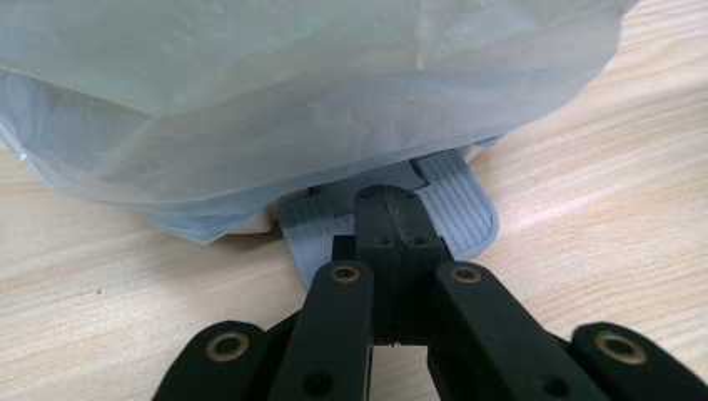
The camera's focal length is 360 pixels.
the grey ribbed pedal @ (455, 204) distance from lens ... 5.2 inches.
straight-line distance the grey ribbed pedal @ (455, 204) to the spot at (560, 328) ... 2.0 inches.
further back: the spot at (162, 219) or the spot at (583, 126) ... The spot at (583, 126).
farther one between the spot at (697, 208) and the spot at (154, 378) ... The spot at (697, 208).
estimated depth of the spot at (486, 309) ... 2.5 inches.
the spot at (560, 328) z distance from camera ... 4.4 inches.
